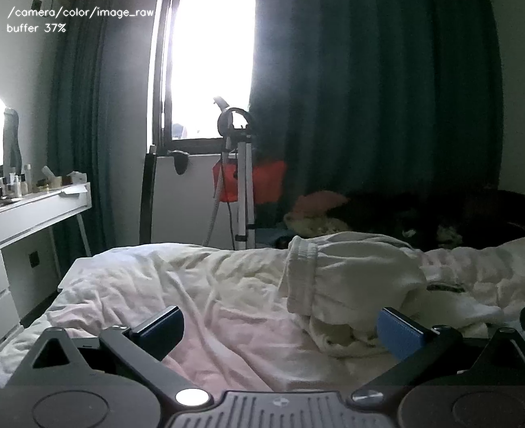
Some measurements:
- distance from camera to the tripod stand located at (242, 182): 1.305 metres
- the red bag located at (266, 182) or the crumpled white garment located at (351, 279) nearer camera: The crumpled white garment
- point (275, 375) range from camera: 0.352 metres
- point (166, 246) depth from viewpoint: 0.751 metres
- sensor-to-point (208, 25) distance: 1.623 metres
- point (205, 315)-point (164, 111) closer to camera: Point (205, 315)
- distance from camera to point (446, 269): 0.665 metres
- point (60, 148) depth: 1.634 metres
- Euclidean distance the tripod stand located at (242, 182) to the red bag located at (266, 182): 0.192 metres
